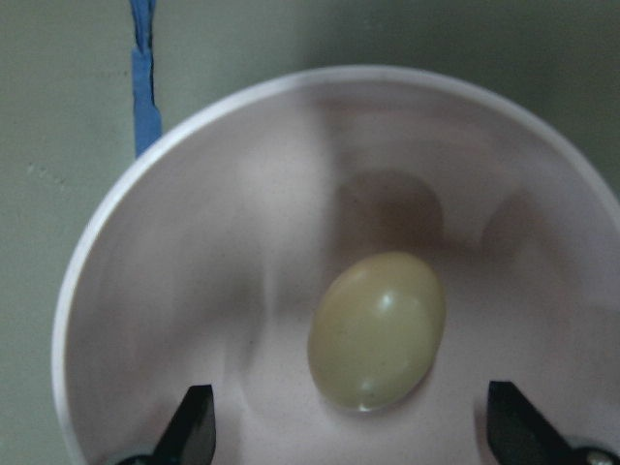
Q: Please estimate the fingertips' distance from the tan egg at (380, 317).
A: Something like 35 millimetres.
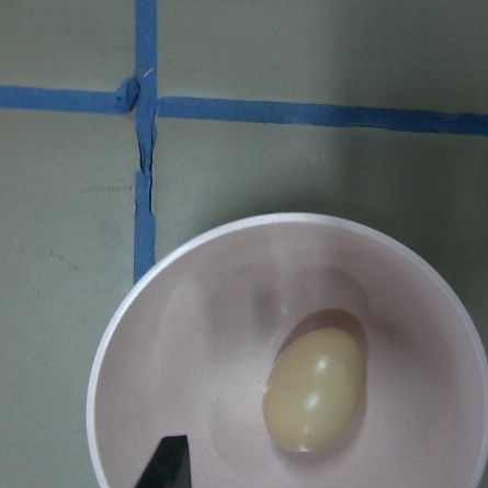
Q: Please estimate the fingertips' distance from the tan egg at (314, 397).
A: Something like 61 millimetres.
